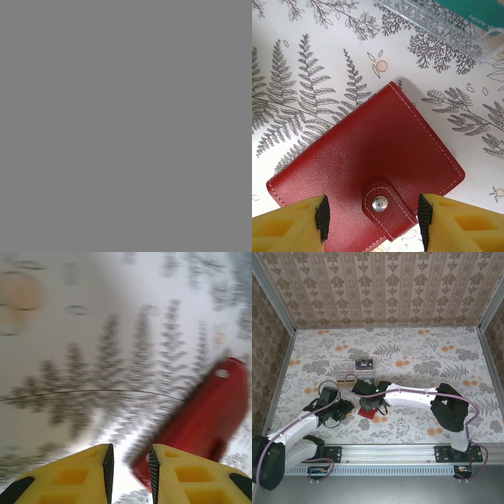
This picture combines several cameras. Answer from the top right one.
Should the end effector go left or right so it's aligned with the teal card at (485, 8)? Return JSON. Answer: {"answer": "right"}
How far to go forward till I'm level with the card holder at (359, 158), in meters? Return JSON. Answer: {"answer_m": 0.037}
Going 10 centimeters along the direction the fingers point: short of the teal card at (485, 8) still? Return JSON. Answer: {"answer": false}
